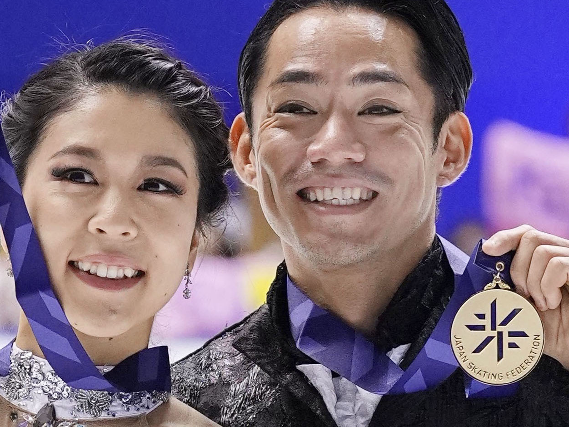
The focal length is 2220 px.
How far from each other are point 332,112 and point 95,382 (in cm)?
89

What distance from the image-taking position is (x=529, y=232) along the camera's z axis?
4376 millimetres

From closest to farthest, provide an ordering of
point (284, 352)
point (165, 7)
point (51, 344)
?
point (51, 344), point (284, 352), point (165, 7)

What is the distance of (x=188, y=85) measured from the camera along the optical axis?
4.82m

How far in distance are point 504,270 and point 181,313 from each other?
4.71 metres

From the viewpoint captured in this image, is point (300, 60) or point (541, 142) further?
point (541, 142)

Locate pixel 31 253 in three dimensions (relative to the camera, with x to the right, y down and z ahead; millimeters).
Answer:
(-503, 79, 4399)

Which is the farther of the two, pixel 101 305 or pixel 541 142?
pixel 541 142

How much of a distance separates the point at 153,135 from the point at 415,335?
87cm

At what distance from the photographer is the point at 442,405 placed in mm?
4907

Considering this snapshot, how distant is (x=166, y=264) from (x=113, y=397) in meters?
0.31

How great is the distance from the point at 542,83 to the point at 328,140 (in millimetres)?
3990

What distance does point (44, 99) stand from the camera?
4758 mm

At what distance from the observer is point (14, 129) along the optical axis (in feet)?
16.0

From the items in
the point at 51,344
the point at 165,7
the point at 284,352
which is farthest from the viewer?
the point at 165,7

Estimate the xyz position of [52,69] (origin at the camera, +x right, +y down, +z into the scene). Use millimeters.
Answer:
(-509, -317, 4869)

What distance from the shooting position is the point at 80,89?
15.4ft

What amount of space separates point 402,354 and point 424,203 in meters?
0.35

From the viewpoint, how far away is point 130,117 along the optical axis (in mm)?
4578

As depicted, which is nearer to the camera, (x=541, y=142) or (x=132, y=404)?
(x=132, y=404)

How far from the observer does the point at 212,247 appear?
5.26 m

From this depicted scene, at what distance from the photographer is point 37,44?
8.14m

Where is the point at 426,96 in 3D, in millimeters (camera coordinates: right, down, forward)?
(325, -268, 5083)
